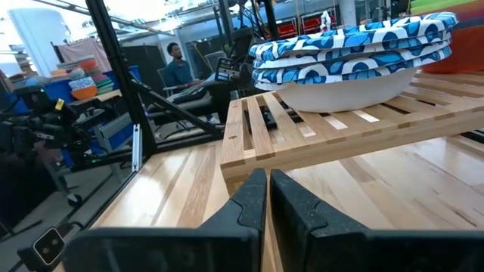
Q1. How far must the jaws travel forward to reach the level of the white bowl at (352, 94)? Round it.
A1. Still 0.12 m.

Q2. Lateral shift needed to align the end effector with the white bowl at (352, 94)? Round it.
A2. Roughly 0.08 m to the right for the white bowl at (352, 94).

